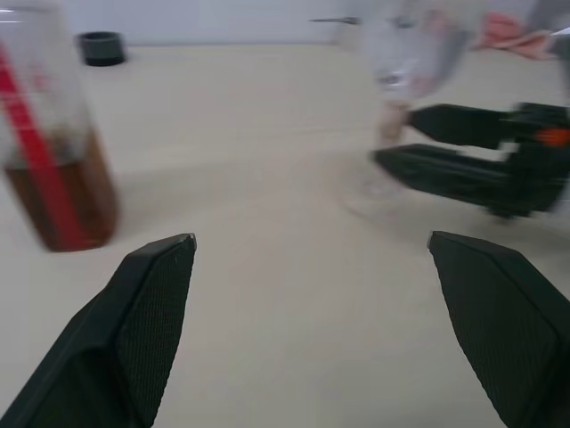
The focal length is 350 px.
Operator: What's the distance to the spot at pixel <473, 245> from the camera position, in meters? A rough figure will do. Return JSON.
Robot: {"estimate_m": 0.08}
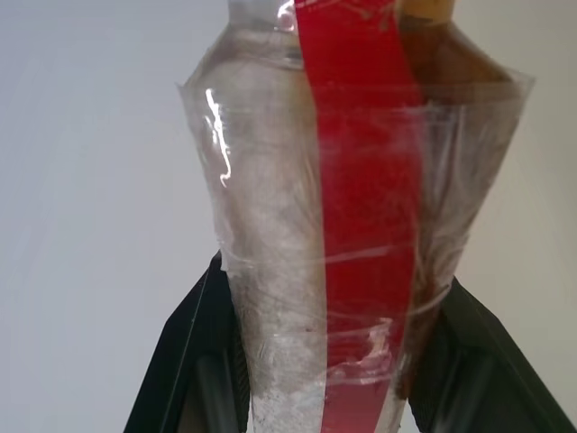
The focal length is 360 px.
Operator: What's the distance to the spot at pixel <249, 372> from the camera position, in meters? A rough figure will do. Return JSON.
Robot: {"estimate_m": 0.07}
